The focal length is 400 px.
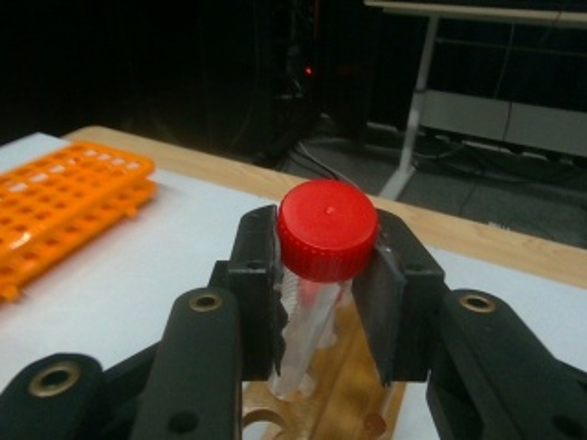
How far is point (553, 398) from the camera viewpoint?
2.02 inches

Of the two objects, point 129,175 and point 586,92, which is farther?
point 586,92

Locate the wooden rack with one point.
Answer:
[331,404]

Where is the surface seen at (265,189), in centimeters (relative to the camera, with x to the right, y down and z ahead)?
(-3.7, -3.9, 51.9)

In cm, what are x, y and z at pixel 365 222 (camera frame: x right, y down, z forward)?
(1.6, 0.1, 8.7)

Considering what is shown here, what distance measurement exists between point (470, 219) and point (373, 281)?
159.9cm

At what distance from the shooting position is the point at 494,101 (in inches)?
58.51

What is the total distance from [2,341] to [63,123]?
4.028ft

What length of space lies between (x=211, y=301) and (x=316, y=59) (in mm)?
2147

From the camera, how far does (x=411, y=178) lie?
69.91 inches

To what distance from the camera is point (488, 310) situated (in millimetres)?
69

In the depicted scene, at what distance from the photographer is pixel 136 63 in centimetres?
154.9

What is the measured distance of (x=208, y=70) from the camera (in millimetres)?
1527

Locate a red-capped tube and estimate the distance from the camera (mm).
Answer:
[325,266], 84 mm

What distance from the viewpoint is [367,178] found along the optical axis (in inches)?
70.62

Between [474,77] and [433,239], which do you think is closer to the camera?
[433,239]

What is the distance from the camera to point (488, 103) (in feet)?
4.911

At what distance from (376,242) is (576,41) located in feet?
6.278
